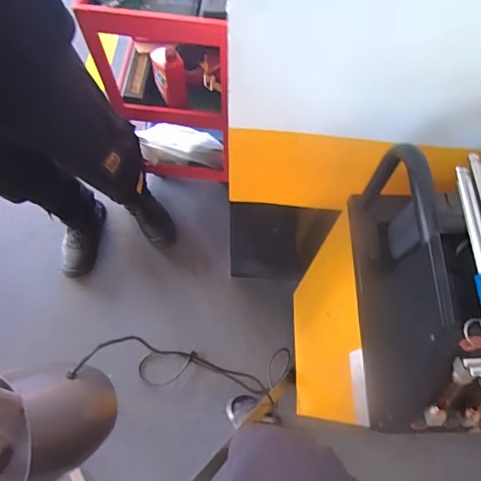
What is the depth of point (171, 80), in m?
1.019
